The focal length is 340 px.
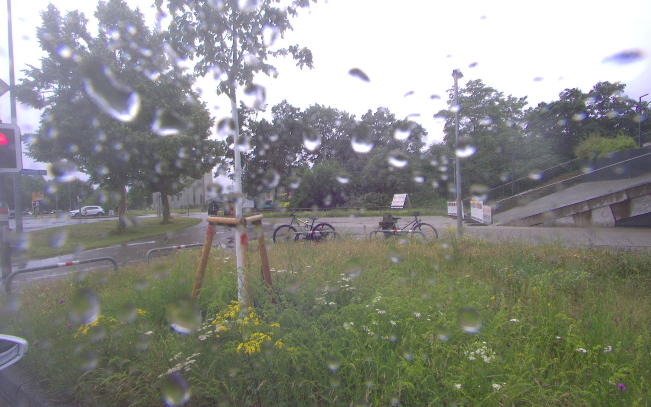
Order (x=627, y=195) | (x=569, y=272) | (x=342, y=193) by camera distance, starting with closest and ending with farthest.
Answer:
(x=569, y=272)
(x=627, y=195)
(x=342, y=193)

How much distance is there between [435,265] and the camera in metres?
5.95

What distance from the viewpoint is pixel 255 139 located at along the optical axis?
170ft

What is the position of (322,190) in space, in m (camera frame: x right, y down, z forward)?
(-0.38, -1.61, 44.11)

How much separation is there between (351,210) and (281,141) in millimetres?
22203

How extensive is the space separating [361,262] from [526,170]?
1412 inches

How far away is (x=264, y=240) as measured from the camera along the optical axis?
3.59 meters

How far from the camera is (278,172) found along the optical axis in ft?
164

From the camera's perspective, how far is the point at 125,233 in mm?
17719

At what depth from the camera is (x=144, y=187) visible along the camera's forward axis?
2850 cm

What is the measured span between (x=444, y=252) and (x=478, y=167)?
35.1 meters

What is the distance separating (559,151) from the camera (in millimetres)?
35780

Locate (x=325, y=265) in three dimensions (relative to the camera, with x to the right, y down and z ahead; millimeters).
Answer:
(1, 1142, 6419)

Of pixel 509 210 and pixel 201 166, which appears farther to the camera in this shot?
pixel 201 166

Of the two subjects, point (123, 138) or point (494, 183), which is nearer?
point (123, 138)

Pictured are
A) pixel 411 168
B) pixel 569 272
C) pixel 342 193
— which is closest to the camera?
pixel 569 272

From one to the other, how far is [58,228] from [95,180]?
3772mm

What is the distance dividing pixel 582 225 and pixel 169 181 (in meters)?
28.2

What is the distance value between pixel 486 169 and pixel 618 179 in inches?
895

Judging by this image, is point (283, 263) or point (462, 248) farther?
point (462, 248)

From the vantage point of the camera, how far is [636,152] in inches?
562

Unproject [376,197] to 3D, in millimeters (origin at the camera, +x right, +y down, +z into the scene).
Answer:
(6124, -647, 40460)

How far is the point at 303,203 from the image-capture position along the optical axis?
41450mm
